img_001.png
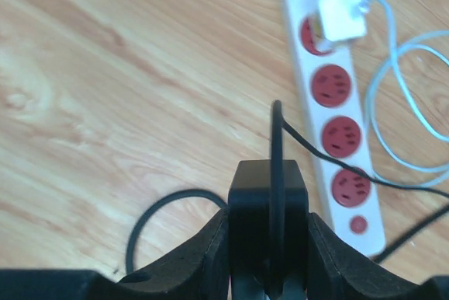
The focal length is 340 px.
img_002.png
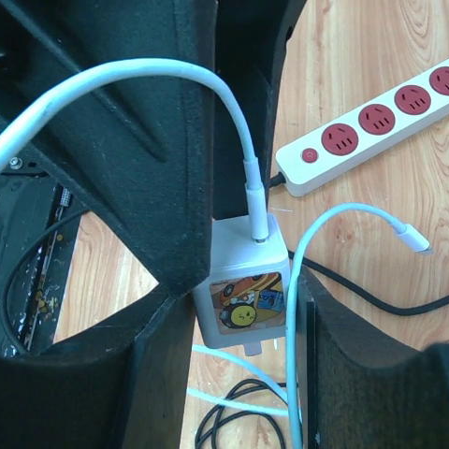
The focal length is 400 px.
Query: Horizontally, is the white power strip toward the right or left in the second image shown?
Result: Right
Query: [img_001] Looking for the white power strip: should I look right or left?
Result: Right
